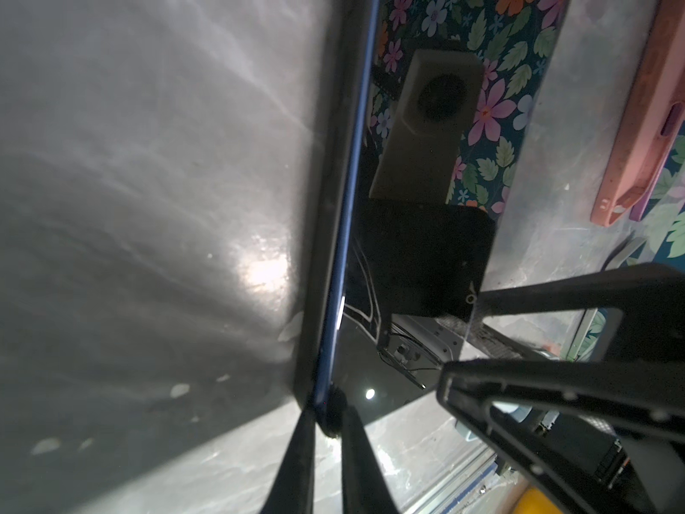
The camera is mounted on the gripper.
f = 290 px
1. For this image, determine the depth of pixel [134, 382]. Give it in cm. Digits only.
6.8
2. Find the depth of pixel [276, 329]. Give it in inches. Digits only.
3.4
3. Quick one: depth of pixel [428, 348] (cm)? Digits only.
12.1
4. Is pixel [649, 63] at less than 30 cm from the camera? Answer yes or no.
Yes.
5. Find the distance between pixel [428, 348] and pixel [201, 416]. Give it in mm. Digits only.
87
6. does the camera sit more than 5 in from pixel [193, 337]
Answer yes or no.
No.
